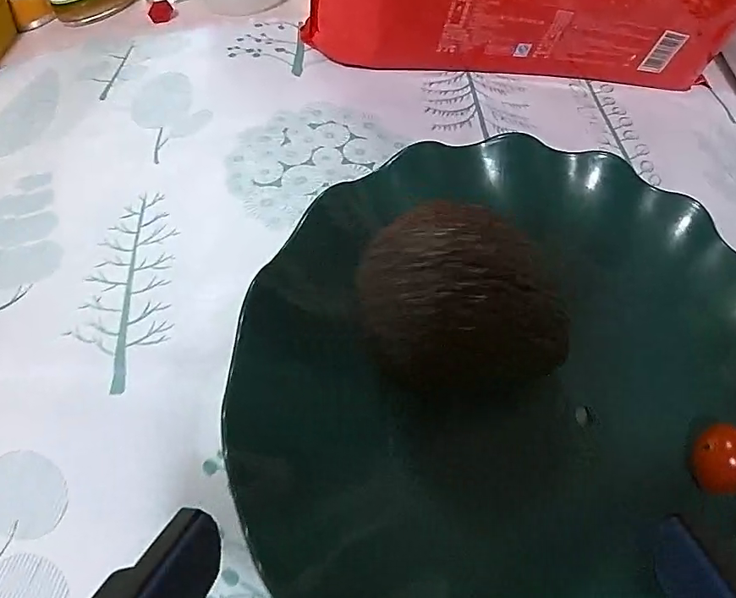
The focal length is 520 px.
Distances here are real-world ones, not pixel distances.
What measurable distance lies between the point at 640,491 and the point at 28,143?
1.131 ft

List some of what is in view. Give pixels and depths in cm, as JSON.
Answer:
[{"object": "green plate", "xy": [684, 207], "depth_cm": 20.8}, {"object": "tablecloth", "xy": [11, 301], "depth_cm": 19.1}, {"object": "avocado", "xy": [464, 294], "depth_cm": 13.7}]

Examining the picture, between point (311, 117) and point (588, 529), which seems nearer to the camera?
point (588, 529)

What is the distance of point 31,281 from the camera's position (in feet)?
0.644

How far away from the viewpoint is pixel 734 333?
0.190 meters

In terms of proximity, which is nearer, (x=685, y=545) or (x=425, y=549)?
(x=685, y=545)

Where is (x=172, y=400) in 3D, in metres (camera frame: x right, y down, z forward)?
(-0.070, 0.034, 0.174)

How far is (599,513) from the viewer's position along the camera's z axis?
155 mm

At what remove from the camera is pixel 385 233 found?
0.145m

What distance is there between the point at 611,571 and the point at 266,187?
20.8 centimetres

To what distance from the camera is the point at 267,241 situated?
212 mm

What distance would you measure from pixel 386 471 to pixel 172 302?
4.13 inches

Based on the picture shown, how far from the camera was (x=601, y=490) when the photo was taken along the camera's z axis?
0.160m

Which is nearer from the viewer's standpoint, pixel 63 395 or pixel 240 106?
pixel 63 395

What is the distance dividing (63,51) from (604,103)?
14.37 inches

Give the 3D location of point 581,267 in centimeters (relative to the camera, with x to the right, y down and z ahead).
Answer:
(9.0, -1.5, 20.8)

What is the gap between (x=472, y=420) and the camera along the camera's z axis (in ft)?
0.557

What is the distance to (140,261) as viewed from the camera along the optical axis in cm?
20.3
